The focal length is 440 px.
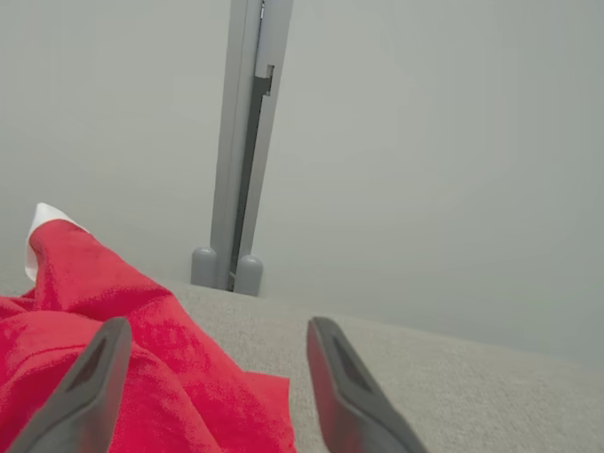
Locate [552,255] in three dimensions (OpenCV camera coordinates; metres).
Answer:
(0.320, 0.041, 0.640)

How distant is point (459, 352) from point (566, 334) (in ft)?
1.439

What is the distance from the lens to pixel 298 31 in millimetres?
548

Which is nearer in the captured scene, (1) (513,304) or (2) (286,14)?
(2) (286,14)

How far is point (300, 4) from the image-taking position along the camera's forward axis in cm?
53.8

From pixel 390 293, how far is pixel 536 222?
200 millimetres

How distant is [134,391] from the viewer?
0.536ft

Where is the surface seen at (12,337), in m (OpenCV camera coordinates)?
(-0.122, 0.046, 0.161)

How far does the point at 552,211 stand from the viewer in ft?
2.021

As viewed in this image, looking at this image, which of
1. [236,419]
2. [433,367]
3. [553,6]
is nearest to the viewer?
[236,419]

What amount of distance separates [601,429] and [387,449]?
0.296m

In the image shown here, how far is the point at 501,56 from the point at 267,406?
19.40 inches

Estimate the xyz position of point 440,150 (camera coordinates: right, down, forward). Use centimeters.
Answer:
(16.2, -8.9, 59.3)

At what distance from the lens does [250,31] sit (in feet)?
1.814

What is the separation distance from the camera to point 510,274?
2.146ft

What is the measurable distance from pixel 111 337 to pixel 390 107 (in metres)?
0.536

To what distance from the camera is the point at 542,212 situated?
617 millimetres

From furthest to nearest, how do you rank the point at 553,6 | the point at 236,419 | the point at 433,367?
the point at 553,6 > the point at 433,367 > the point at 236,419

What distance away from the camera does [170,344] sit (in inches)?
8.49

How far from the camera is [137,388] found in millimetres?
164

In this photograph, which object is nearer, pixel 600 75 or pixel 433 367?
pixel 433 367

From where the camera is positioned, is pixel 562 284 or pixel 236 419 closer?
pixel 236 419

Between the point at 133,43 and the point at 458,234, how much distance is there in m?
0.488
